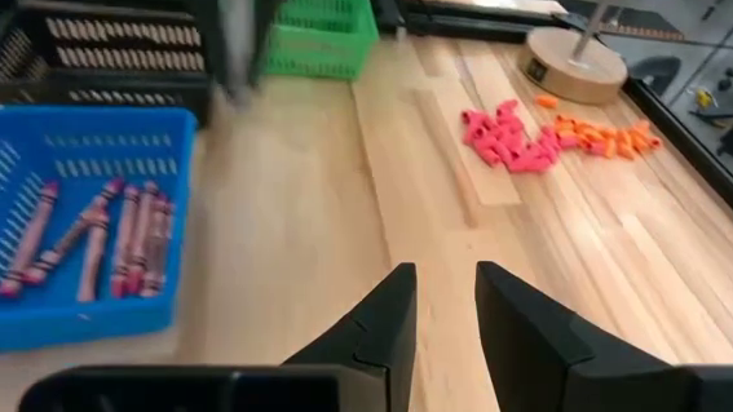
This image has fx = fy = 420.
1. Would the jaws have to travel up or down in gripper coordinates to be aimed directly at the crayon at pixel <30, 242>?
Down.
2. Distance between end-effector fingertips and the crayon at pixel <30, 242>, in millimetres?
287 mm.
